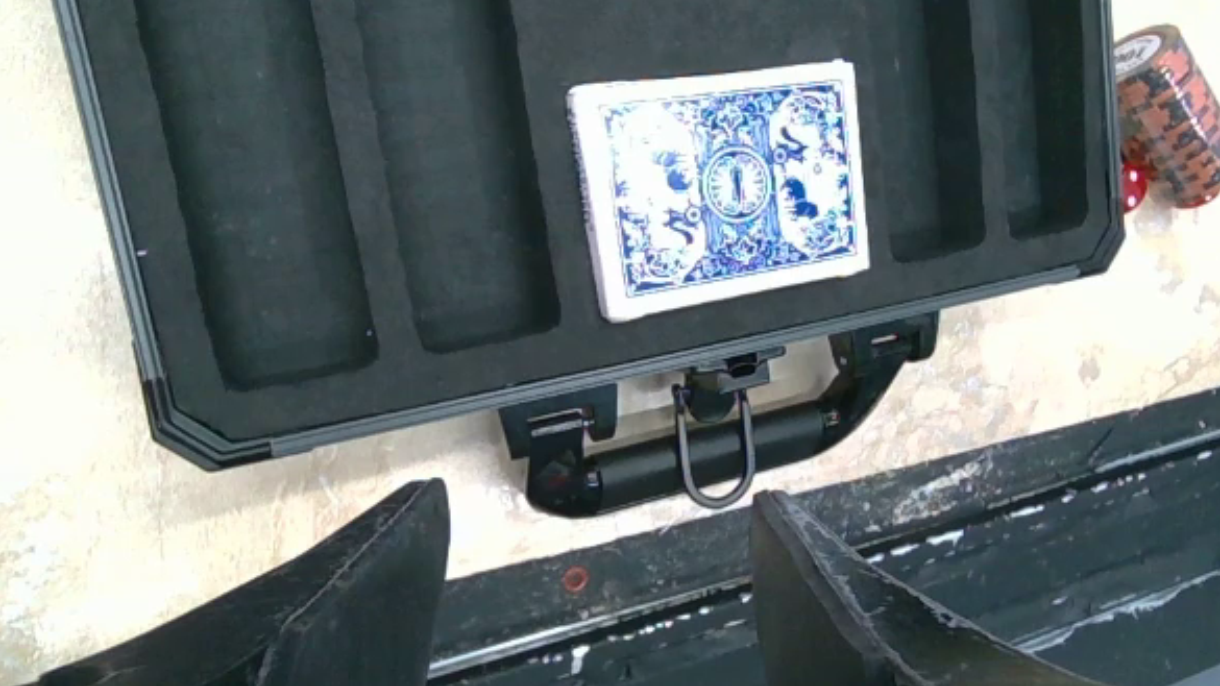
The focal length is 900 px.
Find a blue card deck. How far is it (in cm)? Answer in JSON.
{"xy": [714, 155], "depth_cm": 26.5}
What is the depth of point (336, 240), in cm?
25.7
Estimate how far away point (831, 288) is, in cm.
29.3
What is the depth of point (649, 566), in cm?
34.4
